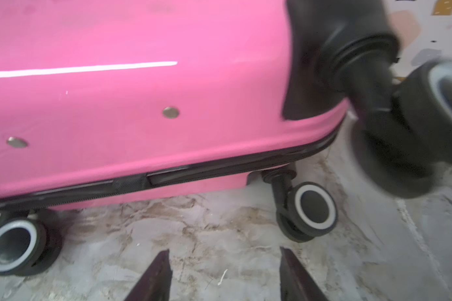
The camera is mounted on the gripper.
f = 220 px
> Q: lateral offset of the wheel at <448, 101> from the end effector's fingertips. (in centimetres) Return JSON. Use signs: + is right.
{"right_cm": 10}
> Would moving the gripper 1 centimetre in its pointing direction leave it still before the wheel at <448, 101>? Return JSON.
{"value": true}
